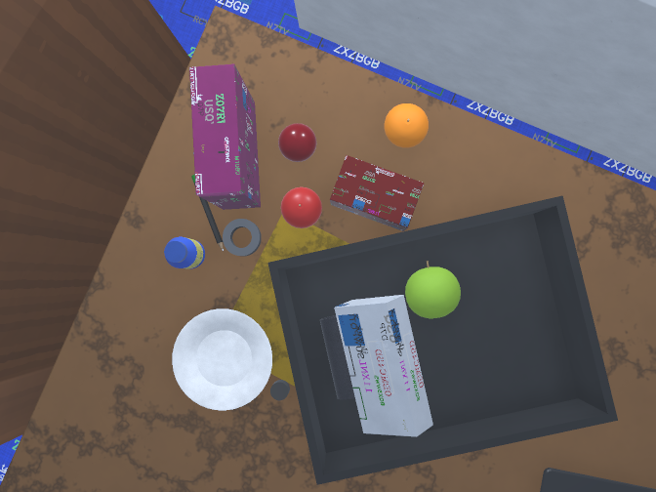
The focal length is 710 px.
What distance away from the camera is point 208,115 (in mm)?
879

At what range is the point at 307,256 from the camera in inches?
37.09

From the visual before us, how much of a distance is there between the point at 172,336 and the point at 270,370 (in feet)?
0.528

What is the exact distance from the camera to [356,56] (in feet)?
5.844

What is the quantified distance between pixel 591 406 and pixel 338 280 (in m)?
0.393

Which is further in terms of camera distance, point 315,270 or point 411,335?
point 315,270

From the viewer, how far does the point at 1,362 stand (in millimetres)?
1304

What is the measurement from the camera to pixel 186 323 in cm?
104.3

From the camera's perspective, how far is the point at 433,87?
1.772m

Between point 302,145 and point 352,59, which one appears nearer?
point 302,145

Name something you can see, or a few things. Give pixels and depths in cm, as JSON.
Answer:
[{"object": "box", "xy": [376, 193], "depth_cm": 98.9}, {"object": "pencil", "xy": [211, 219], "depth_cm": 106.2}]

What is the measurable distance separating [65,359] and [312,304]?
15.21 inches

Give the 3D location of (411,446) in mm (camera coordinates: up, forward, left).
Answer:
(-276, 974, -115)

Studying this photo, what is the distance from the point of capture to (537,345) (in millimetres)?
1044

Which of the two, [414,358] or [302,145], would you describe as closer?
[414,358]

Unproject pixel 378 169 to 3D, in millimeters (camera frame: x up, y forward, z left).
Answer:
(107, 990, -70)

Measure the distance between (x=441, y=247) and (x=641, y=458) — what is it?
42.1cm

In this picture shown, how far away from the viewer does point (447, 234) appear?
3.461 feet
